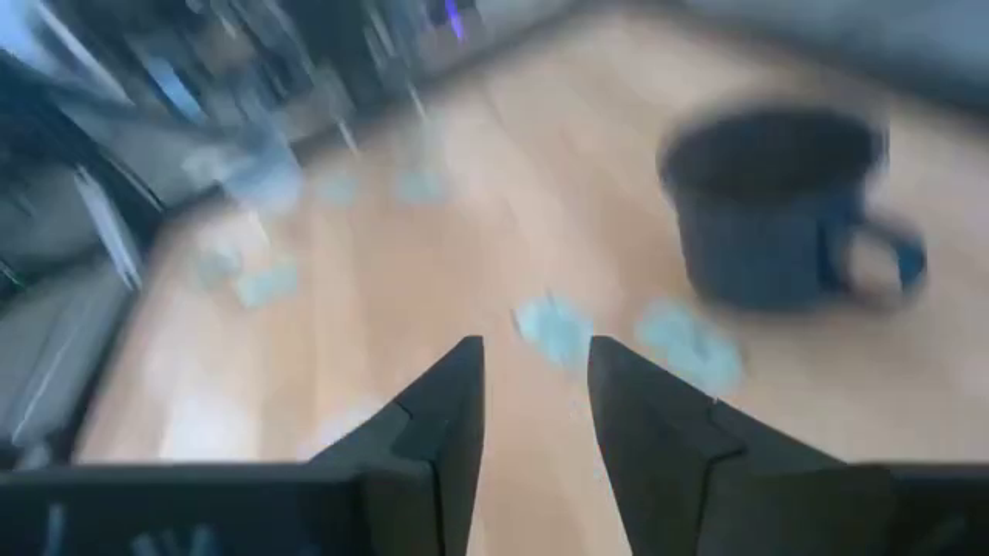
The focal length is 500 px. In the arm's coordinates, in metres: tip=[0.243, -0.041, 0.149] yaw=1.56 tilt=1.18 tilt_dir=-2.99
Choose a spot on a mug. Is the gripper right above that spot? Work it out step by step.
Mug: at (773, 209)
Where the gripper would land: below the image
Error right in the image ~ 0.093 m
Error up in the image ~ 0.126 m
Image right, in the arm's axes = (cos(yaw), sin(yaw)) = (cos(1.56), sin(1.56)) = (0.011, 1.000)
Image up, in the arm's axes = (-sin(yaw), cos(yaw)) = (-1.000, 0.011)
Move = error right * image right + error up * image up = 0.093 * (0.011, 1.000) + 0.126 * (-1.000, 0.011) = (-0.125, 0.094) m
Goal = tip + move = (0.243, -0.041) + (-0.125, 0.094) = (0.118, 0.053) m
Distance to move = sqrt((-0.125)**2 + 0.094**2) = 0.156 m
Lined up (within 0.02 m)? 0.156 >= 0.02, so no
